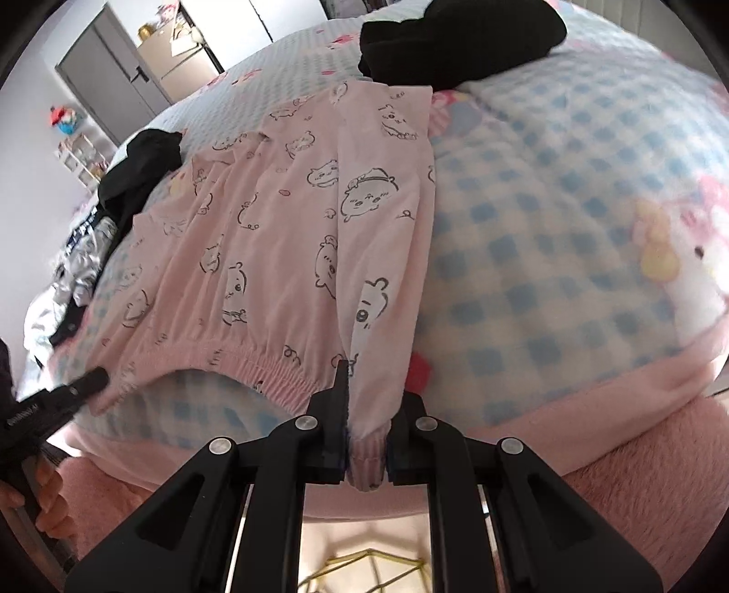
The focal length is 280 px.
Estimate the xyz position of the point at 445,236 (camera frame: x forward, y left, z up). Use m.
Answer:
(0.160, -0.049, 0.038)

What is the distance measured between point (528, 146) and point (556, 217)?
0.079 m

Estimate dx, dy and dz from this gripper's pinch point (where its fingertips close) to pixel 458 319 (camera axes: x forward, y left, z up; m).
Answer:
(0.008, -0.048, 0.026)

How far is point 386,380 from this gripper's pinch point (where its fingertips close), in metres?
0.043

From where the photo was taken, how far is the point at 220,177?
243 mm

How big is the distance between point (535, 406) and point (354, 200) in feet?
0.443

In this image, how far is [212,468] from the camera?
0.055 m

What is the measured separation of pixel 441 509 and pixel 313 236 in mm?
158

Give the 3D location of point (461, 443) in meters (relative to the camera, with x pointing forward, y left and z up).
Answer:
(0.067, -0.027, -0.040)

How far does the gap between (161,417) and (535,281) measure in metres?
0.268

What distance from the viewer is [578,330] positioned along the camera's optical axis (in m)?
0.110

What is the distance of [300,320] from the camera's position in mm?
149

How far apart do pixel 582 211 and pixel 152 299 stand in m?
0.333

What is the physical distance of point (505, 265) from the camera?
0.458ft

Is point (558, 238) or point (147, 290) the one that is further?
point (147, 290)

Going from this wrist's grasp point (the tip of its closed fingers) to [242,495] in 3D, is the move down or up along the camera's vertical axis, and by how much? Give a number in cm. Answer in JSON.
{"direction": "down", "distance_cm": 1.8}

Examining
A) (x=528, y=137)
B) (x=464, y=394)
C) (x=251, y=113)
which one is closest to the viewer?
(x=464, y=394)

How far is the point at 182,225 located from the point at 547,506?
1.058 feet

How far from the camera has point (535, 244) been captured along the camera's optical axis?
5.40 inches

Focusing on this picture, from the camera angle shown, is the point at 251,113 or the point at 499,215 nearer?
the point at 499,215

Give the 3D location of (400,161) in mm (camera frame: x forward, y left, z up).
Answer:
(138, -20, 74)

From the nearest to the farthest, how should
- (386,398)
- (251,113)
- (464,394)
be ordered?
1. (386,398)
2. (464,394)
3. (251,113)

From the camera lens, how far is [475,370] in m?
0.125

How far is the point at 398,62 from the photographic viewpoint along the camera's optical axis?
0.248 m

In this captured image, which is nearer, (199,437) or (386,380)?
(386,380)

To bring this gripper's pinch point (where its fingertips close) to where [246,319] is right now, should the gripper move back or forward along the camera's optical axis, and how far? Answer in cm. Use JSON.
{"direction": "forward", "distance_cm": 3.1}

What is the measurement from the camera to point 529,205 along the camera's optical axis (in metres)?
0.148
